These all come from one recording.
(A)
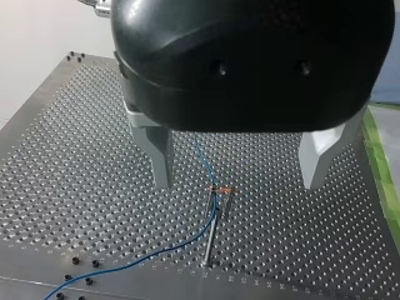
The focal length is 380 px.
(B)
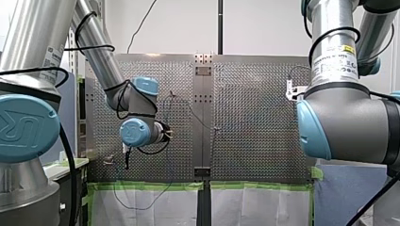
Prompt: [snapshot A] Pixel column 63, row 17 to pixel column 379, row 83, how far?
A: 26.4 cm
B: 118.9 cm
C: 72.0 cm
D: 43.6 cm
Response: B

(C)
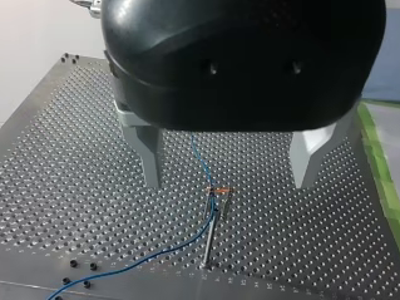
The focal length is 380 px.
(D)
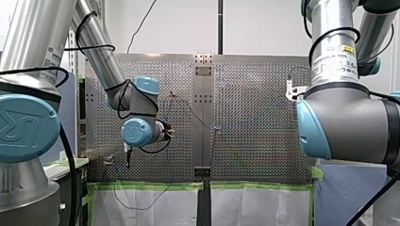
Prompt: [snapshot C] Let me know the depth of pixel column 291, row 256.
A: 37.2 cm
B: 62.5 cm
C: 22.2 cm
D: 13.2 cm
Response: B

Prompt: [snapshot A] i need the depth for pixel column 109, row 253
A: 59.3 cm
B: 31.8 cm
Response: A

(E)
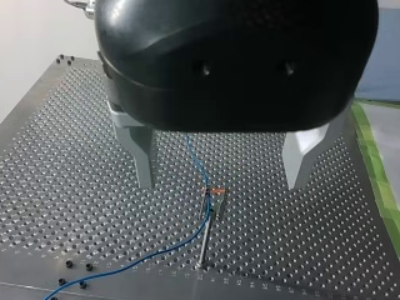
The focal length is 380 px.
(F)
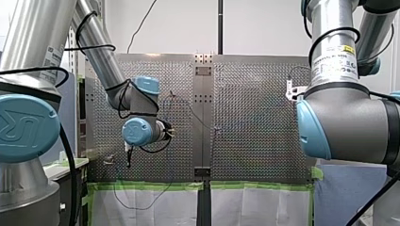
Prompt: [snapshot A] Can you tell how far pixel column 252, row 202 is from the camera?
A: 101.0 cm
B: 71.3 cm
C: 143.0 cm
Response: B

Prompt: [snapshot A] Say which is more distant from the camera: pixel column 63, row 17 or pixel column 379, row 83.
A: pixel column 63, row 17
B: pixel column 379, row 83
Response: A

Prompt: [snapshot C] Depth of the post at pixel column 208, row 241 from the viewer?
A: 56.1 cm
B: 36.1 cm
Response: A

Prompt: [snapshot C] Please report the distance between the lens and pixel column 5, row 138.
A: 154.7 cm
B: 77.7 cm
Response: B

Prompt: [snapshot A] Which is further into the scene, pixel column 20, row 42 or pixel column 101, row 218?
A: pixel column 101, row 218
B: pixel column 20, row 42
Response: B

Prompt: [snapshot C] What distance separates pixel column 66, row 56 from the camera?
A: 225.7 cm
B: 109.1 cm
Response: B

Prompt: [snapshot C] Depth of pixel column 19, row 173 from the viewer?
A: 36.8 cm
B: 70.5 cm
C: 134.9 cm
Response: B

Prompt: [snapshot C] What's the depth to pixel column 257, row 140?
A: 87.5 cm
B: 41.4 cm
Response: A

